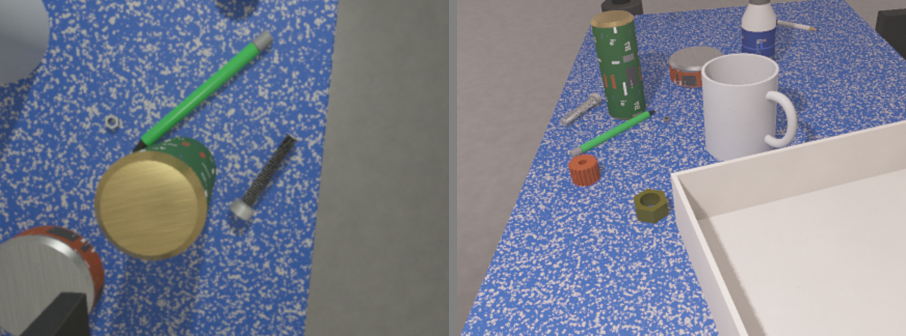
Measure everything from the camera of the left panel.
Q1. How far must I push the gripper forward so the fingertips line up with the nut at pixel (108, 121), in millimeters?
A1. About 207 millimeters

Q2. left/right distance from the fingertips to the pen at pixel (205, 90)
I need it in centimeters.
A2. Left 3.6 centimeters

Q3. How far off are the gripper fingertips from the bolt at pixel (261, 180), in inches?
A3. About 7.7 inches

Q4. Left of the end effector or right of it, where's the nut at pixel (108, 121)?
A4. Left

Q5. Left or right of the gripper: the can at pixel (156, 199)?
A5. Left

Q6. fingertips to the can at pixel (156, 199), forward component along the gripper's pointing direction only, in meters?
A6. About 0.076 meters

